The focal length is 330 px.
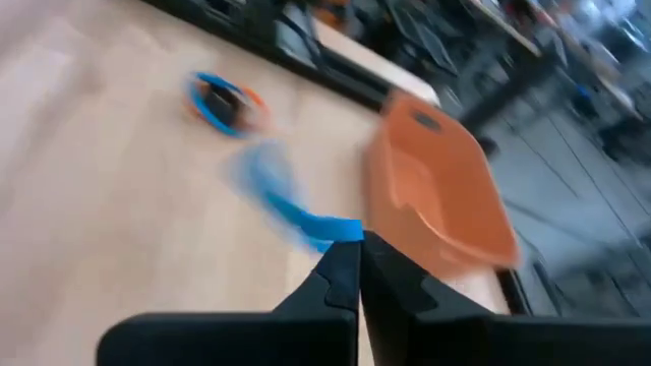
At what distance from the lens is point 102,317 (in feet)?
0.619

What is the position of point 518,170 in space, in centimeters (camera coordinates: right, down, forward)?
(189.2, -14.6, 326.4)

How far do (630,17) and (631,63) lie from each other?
43.6 centimetres

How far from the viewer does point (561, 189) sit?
344.3 centimetres

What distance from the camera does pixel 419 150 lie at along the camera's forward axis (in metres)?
0.460

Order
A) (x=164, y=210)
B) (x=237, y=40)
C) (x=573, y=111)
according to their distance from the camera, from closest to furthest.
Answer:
(x=164, y=210), (x=237, y=40), (x=573, y=111)

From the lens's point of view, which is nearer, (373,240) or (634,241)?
(373,240)

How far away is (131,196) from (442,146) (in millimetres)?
373

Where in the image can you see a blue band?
(295, 216)

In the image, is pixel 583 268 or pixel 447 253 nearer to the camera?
pixel 447 253

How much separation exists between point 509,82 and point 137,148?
7.330 feet

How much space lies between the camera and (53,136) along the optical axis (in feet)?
0.750

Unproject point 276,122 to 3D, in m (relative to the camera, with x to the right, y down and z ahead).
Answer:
(-0.057, -0.069, 0.366)

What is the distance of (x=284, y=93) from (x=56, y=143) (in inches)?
9.32

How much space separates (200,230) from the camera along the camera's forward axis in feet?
0.821

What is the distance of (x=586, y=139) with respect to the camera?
3.833 metres

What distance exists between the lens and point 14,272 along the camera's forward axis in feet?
0.589

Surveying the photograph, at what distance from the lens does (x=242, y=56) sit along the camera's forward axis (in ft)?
1.305
